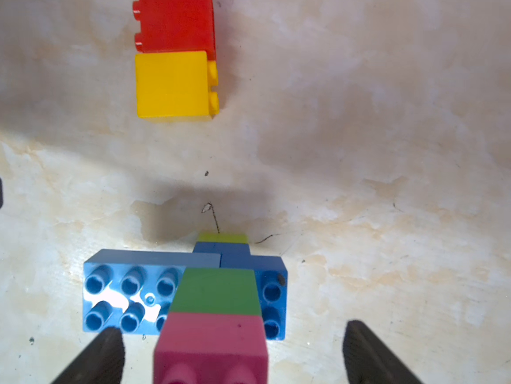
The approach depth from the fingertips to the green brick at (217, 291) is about 2.1 centimetres.
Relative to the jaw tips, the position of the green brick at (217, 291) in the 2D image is higher.
